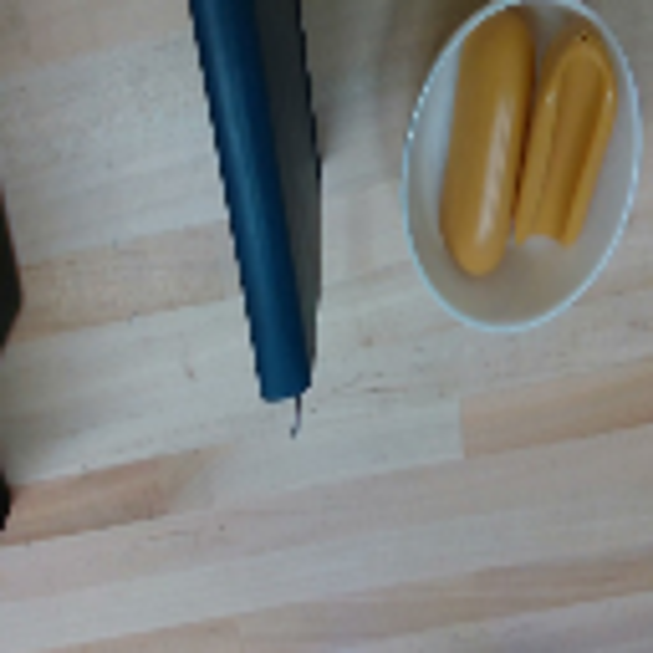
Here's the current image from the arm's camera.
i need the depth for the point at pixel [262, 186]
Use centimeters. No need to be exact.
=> 15 cm from the camera.
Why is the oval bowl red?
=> The oval bowl is white, not red.
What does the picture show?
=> A dark blue candle-like stick and a white oval bowl holding two yellow-orange objects sit on a light wooden surface.
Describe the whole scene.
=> A light wooden surface with visible planks fills the view. A dark blue stick with a thin wick-like tip extends down from the top edge, and to its right is a white oval bowl with two elongated yellow-orange pieces inside. Parts of something black show at the left edge.
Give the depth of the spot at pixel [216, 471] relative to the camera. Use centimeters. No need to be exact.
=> It's roughly 39 cm from the lens.
